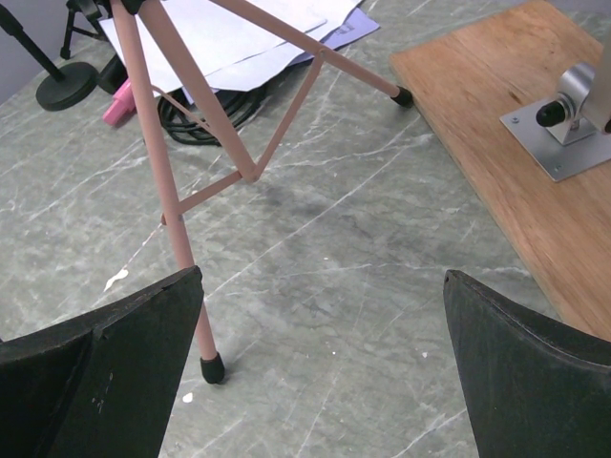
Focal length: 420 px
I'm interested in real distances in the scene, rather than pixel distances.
Operator: From the spot at (221,90), how far is the spot at (430,160)?
Robot: 31.4 centimeters
Operator: Can you estimate how far the spot at (63,413) is from the spot at (322,78)?
Robot: 55.6 centimeters
Operator: closer one? the spot at (532,27) / the spot at (439,366)
Robot: the spot at (439,366)
Operator: If you stretched a string from the spot at (439,366) straight to the spot at (47,149), how long would it be?
Robot: 64.8 centimeters
Operator: What's the camera's distance to the spot at (221,90)?
Robot: 58.8 centimeters
